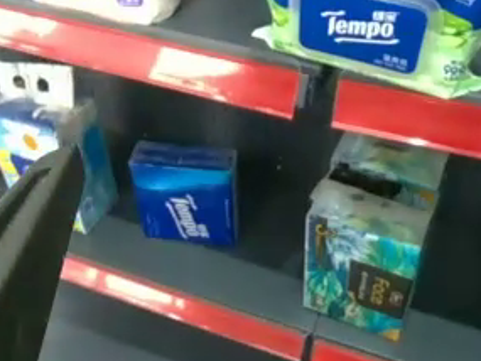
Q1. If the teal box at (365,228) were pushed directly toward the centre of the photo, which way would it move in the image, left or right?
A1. Left.

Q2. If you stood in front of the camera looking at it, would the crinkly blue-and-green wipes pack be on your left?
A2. Yes.

